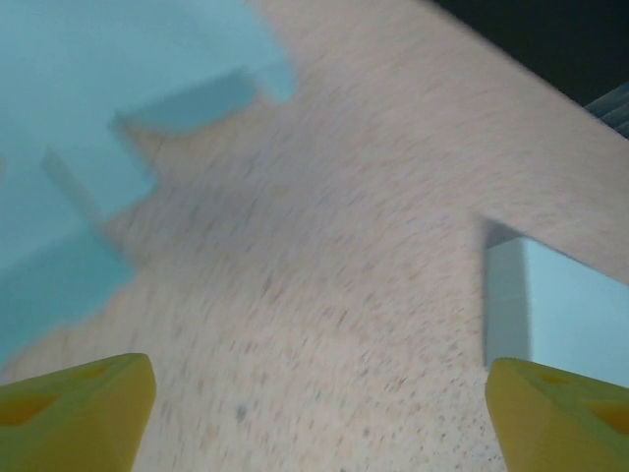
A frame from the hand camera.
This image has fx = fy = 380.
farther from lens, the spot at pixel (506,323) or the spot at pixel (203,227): the spot at pixel (506,323)
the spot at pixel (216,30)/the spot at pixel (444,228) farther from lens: the spot at pixel (444,228)
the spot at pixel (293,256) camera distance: 248 mm
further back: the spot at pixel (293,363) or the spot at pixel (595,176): the spot at pixel (595,176)
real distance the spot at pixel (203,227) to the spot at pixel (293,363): 96 mm
